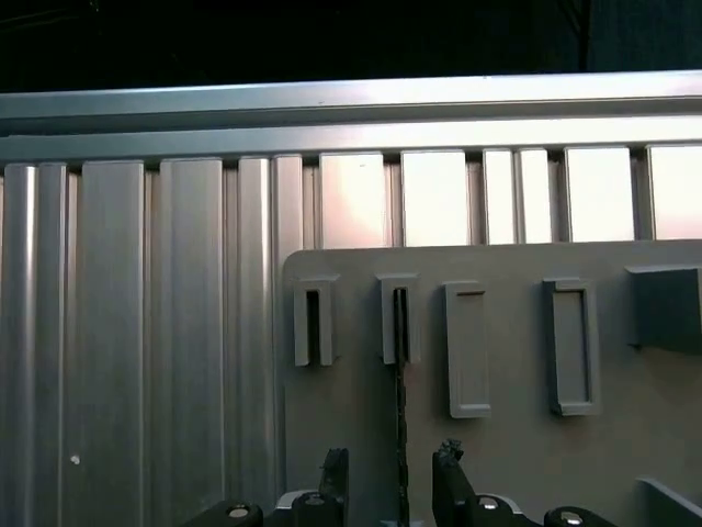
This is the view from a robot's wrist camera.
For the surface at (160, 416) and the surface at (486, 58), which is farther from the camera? The surface at (486, 58)
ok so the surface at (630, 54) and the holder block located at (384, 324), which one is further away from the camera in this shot The surface at (630, 54)
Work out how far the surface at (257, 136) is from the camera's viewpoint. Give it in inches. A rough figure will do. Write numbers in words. Eight inches
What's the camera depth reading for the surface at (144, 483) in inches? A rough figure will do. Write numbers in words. Eight inches
